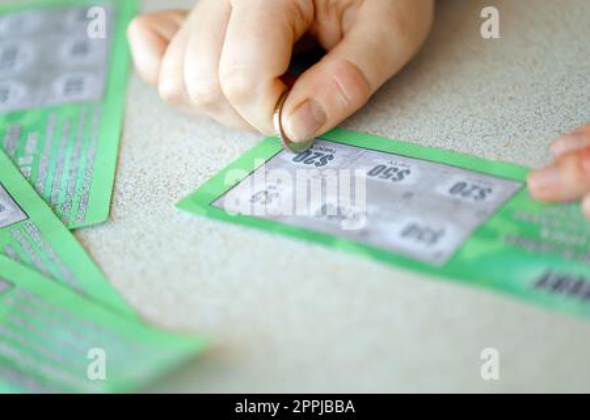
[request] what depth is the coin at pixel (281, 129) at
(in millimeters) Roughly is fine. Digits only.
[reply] 445
